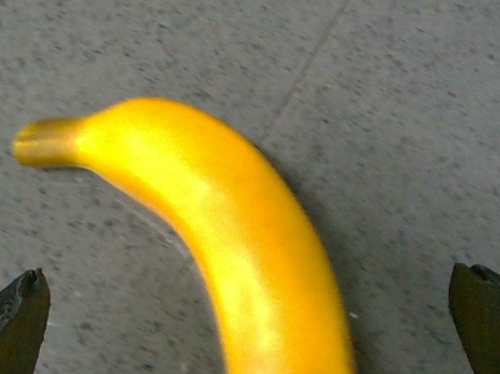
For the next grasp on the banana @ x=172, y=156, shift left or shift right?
left
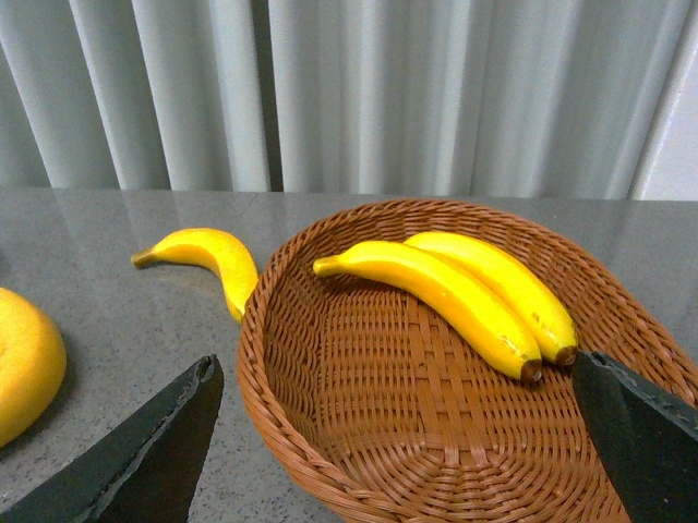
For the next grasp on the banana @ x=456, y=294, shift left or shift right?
right
